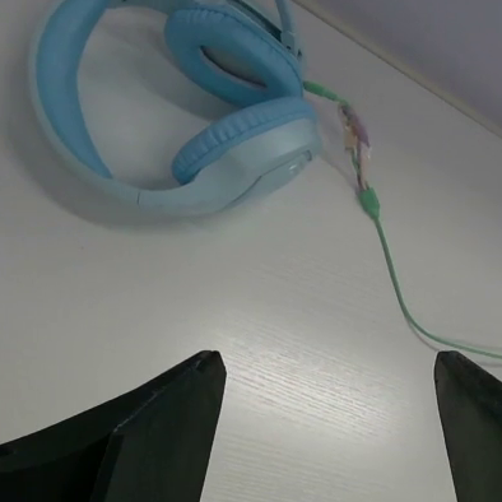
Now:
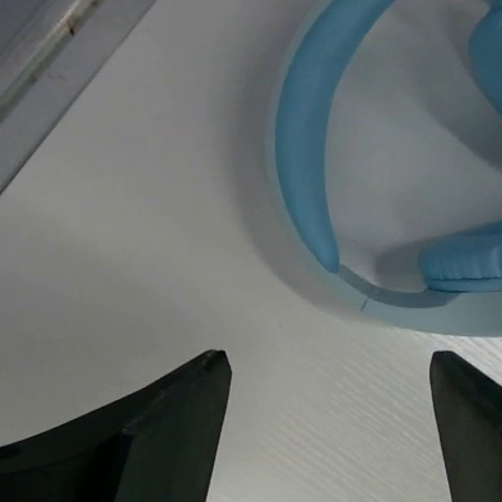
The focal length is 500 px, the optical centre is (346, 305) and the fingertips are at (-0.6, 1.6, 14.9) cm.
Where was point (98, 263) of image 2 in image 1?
out of view
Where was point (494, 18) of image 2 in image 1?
[173, 15]
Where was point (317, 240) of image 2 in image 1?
[88, 158]
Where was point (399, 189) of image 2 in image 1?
[147, 141]
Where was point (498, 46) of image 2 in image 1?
[180, 28]
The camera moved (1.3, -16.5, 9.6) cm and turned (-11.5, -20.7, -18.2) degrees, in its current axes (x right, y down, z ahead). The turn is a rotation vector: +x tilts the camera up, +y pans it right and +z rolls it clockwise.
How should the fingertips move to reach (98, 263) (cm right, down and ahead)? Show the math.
In image 1: out of view, so can't triangulate
Depth ≈ 26.3 cm
Right of the camera = (x − centre x) × depth ÷ focal length = (98 − 346) × 26.3 ÷ 500 = -13.0 cm
Down from the camera = (y − centre y) × depth ÷ focal length = (263 − 305) × 26.3 ÷ 500 = -2.2 cm
From the fingertips = (right, down, depth) − fingertips = (-13.0, -2.2, 26.3) − (-0.6, 1.6, 14.9) = (-12.4, -3.8, 11.4) cm
Between the fingers? no
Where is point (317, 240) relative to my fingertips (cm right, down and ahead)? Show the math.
In image 1: (88, 158)
Lens distortion: small
Corrected for the turn = (88, 158) rotated by (11.5, 20.7, 18.2) degrees = (345, 15)
Disparity in y = 15 − 240 = -225 px
Pixels from centre = 15 − 305 = -290 px
Depth = (focal length × move down − pixels from centre × move ahead) ÷ disparity = (500 × (-16.5) − (-290) × 9.6) ÷ (-225) = (-8250 − (-2784)) ÷ (-225) = -5466 ÷ (-225) = 24.3 cm
Right of the camera = (x − centre x) × depth ÷ focal length = (317 − 346) × 24.3 ÷ 500 = -1.4 cm
Down from the camera = (y − centre y) × depth ÷ focal length = (240 − 305) × 24.3 ÷ 500 = -3.2 cm
From the fingertips = (right, down, depth) − fingertips = (-1.4, -3.2, 24.3) − (-0.6, 1.6, 14.9) = (-0.8, -4.8, 9.4) cm
Between the fingers? no
